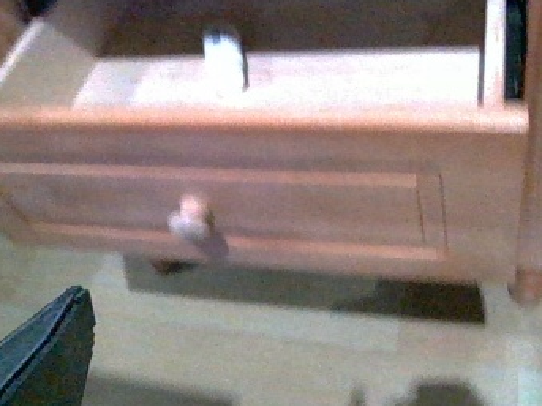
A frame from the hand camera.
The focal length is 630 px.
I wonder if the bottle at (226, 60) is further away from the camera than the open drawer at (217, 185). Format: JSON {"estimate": true}
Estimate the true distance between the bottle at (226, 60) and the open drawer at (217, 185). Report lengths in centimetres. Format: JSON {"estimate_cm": 13.1}
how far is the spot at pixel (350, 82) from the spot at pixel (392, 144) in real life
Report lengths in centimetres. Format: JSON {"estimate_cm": 14.3}
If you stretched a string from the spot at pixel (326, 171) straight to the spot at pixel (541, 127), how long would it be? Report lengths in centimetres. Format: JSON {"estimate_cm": 14.5}
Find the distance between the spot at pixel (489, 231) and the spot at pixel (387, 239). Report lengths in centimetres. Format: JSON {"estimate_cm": 6.0}
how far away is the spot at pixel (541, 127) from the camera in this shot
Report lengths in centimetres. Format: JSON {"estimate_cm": 38.2}
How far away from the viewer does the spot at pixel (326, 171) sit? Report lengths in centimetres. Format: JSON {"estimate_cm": 34.4}
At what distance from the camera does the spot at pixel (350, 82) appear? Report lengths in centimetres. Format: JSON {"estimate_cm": 44.8}
